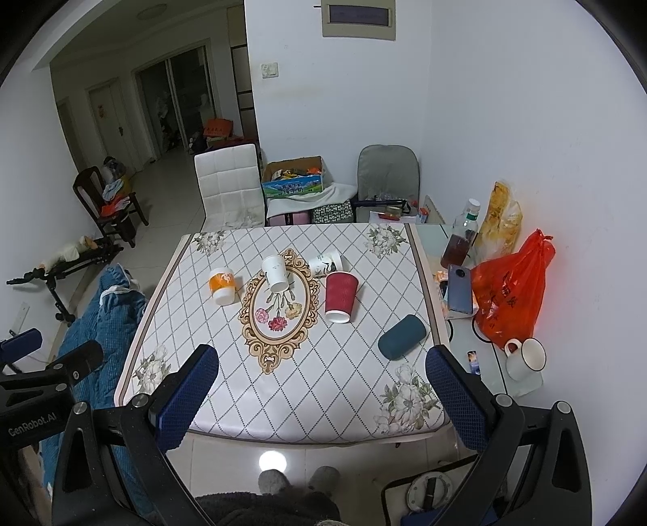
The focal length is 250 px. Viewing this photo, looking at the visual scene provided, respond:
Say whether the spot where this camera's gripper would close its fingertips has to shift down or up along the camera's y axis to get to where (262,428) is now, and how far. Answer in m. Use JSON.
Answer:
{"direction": "down", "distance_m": 0.299}

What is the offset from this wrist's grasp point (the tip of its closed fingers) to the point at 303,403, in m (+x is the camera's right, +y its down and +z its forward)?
(-0.040, 0.250, 0.371)

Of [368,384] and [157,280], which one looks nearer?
[368,384]

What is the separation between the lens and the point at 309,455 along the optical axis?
974mm

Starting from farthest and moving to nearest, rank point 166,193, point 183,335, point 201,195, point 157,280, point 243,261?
point 166,193
point 157,280
point 201,195
point 243,261
point 183,335

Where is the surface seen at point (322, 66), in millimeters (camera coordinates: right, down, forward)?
(5, -1143, 1012)

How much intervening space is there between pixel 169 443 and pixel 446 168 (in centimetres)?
135.9

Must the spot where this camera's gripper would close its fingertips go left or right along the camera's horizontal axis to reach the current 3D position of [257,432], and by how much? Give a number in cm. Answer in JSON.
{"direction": "left", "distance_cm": 14.1}

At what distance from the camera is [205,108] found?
3.381 m

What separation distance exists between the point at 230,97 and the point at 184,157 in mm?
1408

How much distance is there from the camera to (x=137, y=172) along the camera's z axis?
361.7 cm

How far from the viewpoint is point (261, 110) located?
121.5 centimetres

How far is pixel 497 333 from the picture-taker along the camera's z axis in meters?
0.538

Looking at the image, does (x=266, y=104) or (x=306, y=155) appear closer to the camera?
(x=266, y=104)

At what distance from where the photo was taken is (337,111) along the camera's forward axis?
48.65 inches

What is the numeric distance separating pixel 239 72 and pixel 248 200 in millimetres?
3221

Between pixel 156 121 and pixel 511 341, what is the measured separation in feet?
19.612

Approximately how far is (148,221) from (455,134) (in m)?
3.044

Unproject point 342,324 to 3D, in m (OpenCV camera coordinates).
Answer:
(0.055, 0.129, 0.636)

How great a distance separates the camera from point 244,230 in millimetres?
911

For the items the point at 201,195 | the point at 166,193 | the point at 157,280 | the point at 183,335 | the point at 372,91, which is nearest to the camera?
the point at 183,335

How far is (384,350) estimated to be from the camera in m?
0.555

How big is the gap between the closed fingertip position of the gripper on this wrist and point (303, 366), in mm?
470

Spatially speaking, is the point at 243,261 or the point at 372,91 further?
the point at 372,91

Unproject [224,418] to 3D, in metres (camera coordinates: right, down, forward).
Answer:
(-0.220, 0.329, 0.467)

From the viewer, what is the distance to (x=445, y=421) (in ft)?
1.465

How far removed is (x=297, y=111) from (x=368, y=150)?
497mm
